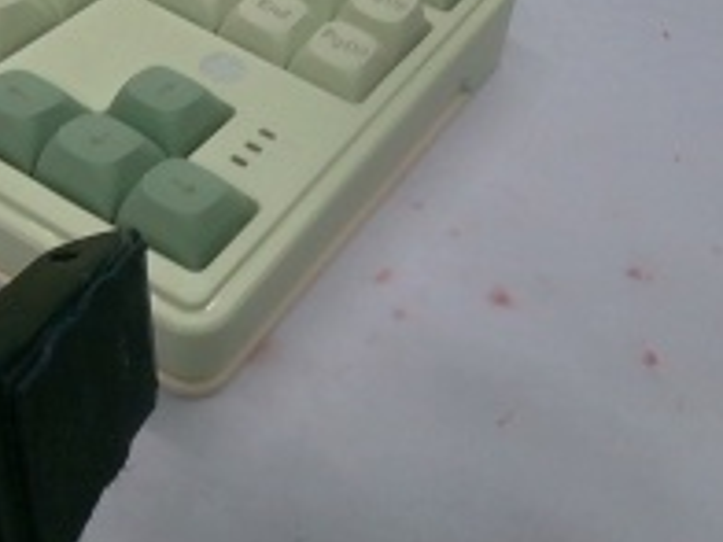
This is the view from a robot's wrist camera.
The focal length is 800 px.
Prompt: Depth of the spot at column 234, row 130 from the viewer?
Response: 0.166 m.

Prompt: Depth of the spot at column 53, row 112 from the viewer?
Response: 0.152 m.

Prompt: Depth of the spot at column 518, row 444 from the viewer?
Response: 0.160 m.

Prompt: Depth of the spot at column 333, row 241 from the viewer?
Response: 0.175 m.

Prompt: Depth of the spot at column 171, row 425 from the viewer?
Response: 0.148 m.

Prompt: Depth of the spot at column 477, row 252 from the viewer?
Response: 0.192 m.

